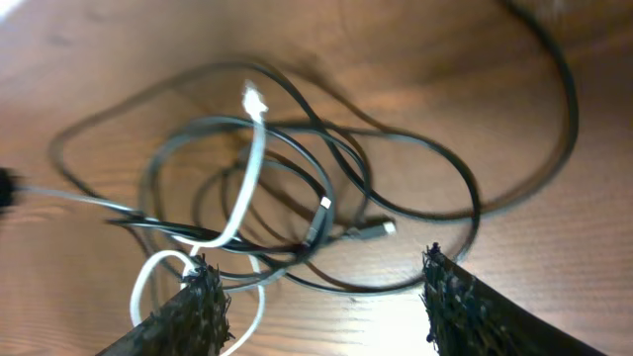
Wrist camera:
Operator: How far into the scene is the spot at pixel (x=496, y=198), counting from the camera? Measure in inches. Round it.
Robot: about 8 in
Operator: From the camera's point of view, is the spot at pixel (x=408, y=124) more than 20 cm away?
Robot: yes
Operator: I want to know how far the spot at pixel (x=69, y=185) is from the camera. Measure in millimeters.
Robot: about 424 mm
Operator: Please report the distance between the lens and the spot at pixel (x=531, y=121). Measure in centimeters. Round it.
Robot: about 21 cm
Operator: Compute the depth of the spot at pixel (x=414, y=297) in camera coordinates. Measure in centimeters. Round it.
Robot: about 24 cm
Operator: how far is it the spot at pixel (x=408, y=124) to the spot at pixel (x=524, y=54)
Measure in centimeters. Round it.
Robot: about 8 cm
